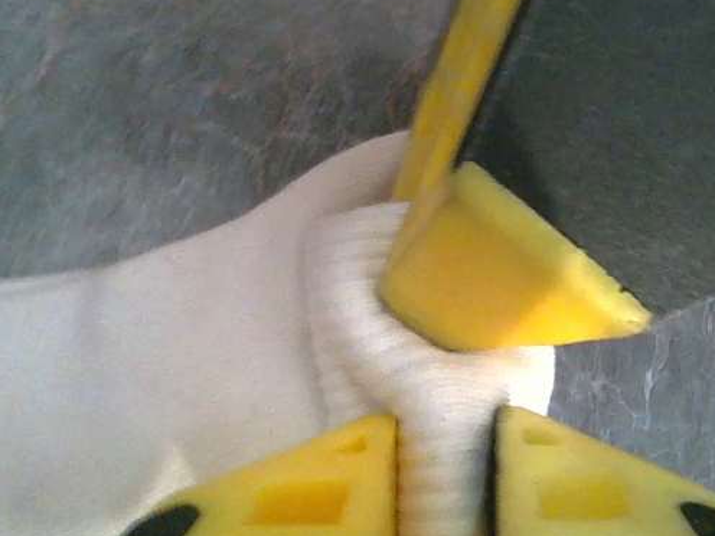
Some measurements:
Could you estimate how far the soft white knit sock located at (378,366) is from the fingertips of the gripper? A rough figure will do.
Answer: 2 cm
